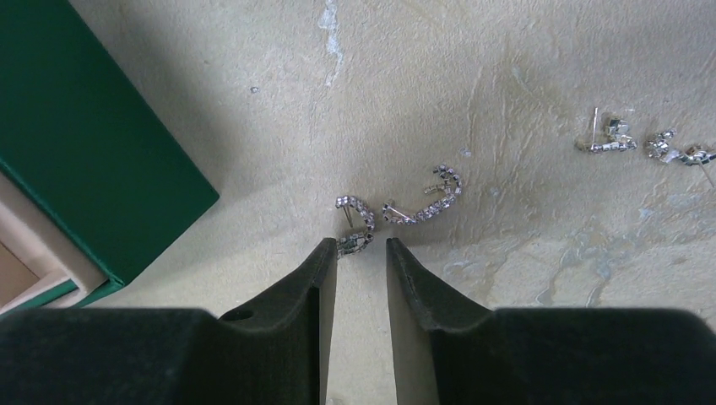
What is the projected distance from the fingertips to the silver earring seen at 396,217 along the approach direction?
0.9 centimetres

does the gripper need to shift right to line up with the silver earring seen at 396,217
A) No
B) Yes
B

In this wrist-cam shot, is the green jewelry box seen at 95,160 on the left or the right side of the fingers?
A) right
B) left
B

